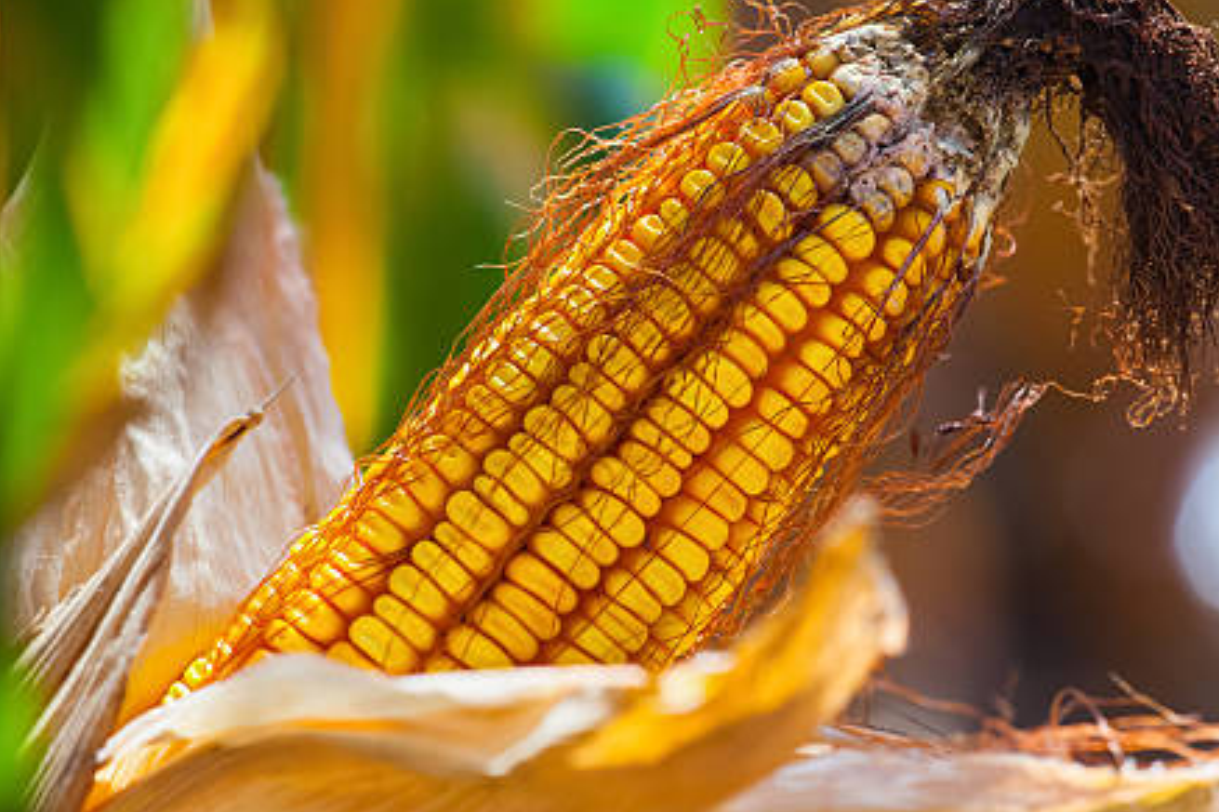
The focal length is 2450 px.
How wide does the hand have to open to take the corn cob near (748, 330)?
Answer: ~5.4cm
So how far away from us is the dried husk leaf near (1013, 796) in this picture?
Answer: ~30.1cm
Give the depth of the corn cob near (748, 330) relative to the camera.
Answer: ~31.8cm
